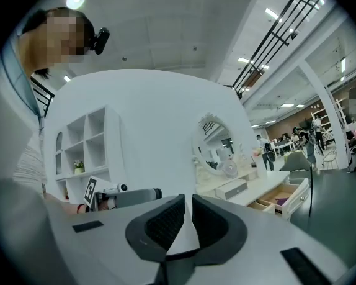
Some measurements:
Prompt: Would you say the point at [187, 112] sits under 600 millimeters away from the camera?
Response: no

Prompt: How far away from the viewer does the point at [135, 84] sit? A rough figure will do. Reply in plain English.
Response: The point at [135, 84] appears at a camera distance of 1230 millimeters.

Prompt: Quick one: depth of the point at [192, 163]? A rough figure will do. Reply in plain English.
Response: From where the picture was taken, the point at [192, 163] is about 956 millimeters away.

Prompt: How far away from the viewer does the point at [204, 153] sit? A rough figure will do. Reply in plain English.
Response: From the viewpoint of this photo, the point at [204, 153] is 1022 millimeters away.

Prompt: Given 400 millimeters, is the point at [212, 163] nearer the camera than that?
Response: no

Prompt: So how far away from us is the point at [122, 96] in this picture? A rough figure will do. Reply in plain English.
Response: The point at [122, 96] appears at a camera distance of 1165 millimeters.

